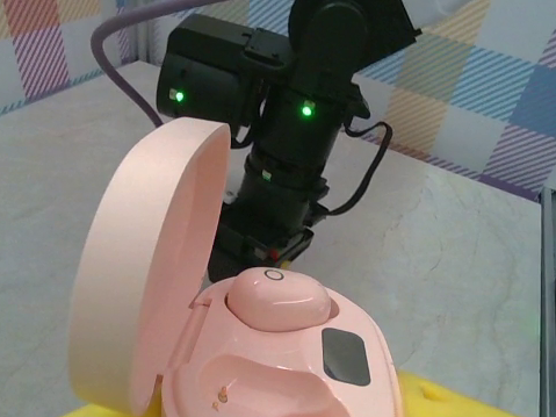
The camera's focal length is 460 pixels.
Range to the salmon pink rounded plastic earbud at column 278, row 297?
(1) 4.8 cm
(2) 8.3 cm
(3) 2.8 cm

(2) 8.3 cm

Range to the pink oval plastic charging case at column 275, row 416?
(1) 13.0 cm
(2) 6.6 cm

(2) 6.6 cm

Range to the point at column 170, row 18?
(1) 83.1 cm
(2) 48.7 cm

(1) 83.1 cm

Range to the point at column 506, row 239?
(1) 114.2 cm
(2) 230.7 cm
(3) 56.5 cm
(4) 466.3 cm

(3) 56.5 cm

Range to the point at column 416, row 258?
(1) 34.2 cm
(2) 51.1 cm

(2) 51.1 cm

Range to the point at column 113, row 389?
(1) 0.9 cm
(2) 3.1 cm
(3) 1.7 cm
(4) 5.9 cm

(4) 5.9 cm

